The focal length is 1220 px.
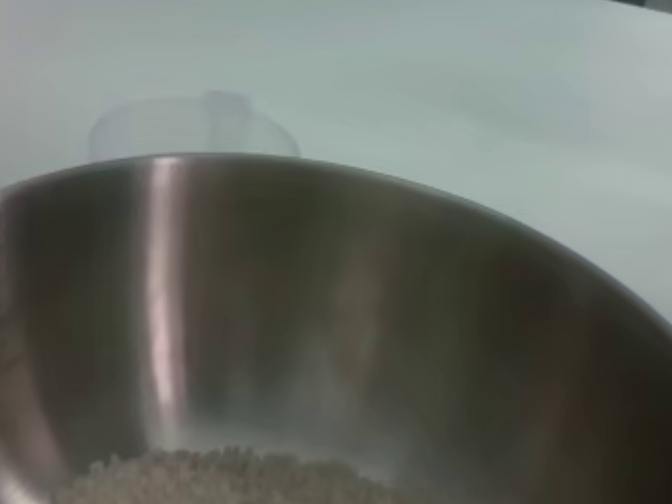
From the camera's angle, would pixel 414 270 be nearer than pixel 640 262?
Yes

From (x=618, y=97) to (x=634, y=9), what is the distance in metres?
0.14

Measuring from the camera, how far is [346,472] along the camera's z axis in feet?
1.26

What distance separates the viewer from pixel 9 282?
0.34 meters

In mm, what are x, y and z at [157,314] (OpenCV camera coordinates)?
(-55, 19, 376)

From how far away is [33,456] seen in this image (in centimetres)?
35.2

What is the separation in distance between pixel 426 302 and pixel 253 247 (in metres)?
0.06

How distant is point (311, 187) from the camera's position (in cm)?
37.8

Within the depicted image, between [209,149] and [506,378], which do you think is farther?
[209,149]

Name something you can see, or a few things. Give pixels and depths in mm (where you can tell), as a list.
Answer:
- bowl (285, 310): 386 mm
- clear grain cup (195, 131)

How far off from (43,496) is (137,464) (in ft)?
0.10

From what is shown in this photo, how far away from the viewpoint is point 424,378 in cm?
37.9

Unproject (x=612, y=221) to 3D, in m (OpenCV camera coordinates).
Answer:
(0.121, -0.014, 0.549)

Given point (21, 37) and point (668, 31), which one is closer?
point (21, 37)

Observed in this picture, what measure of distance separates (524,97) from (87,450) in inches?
14.02

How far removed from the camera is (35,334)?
350 millimetres

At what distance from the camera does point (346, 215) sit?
37.9 centimetres

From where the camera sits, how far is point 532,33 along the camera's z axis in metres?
0.72
